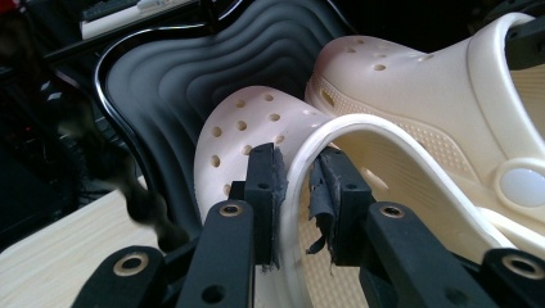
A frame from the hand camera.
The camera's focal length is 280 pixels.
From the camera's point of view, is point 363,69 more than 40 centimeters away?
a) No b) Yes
a)
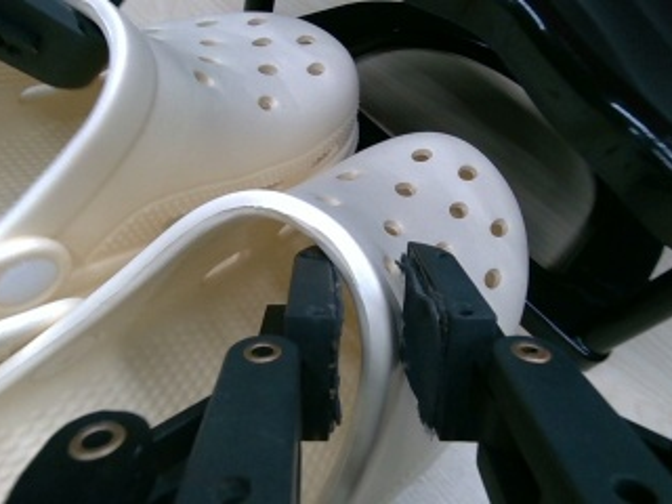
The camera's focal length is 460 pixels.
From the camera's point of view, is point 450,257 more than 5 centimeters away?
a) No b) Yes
b)
